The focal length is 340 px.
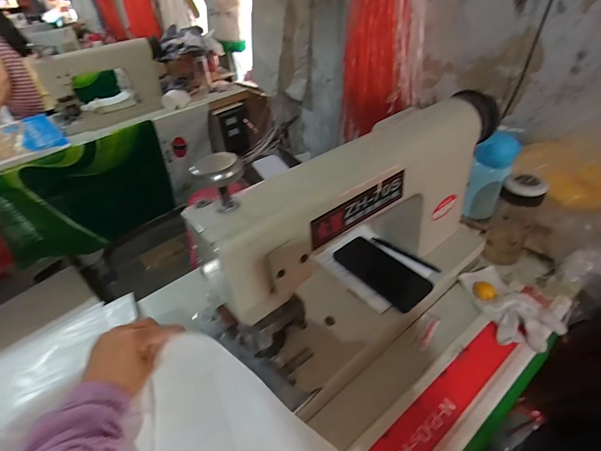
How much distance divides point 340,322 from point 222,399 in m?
0.20

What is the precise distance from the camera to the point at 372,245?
0.64 m

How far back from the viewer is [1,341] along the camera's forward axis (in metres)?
1.33

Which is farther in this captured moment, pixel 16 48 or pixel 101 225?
pixel 16 48

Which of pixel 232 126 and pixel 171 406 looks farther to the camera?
pixel 232 126

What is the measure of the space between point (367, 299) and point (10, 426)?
17.71 inches

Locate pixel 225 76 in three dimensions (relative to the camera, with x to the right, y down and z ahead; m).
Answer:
(-0.474, -0.935, 2.118)

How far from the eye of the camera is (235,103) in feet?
5.57

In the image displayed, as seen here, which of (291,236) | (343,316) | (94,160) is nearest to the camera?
(291,236)

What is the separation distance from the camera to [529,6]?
81.6 centimetres

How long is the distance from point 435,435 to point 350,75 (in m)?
0.98

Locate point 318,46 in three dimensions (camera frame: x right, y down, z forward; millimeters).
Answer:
(75, -752, 1414)

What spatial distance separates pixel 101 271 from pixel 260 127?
1159 millimetres

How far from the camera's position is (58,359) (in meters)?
0.54

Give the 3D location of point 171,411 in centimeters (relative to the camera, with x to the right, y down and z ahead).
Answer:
(-15.5, 22.4, 40.4)

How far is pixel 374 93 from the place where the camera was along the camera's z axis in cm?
107.9

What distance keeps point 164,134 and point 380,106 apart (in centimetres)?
106.0

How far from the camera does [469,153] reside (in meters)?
0.57

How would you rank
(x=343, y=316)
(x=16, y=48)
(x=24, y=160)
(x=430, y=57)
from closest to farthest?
(x=343, y=316) → (x=430, y=57) → (x=24, y=160) → (x=16, y=48)

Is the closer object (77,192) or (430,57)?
(430,57)

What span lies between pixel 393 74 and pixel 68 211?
1480mm

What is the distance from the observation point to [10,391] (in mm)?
500

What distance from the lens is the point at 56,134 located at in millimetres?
1436
